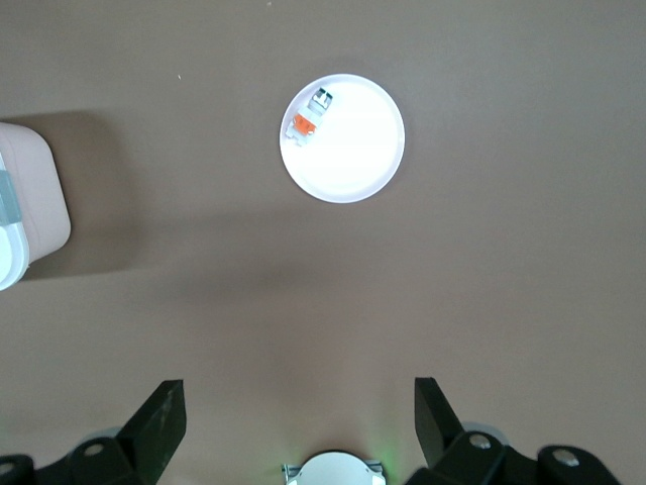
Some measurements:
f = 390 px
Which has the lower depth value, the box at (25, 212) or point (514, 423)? Comparing how far the box at (25, 212) and point (514, 423) are from the camera, the nearer is the box at (25, 212).
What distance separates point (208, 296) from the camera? In this image, the depth of point (208, 296) is roughly 65.7 centimetres.
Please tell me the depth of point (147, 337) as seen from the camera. Measured from the camera, point (147, 337) is 67.9 centimetres away.
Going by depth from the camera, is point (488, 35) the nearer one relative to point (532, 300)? Yep
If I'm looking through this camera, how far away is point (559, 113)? The distance between the lens and point (559, 113) is 57.5 centimetres.
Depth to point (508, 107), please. From where the picture was taken, point (508, 107) is about 57.5 centimetres away.
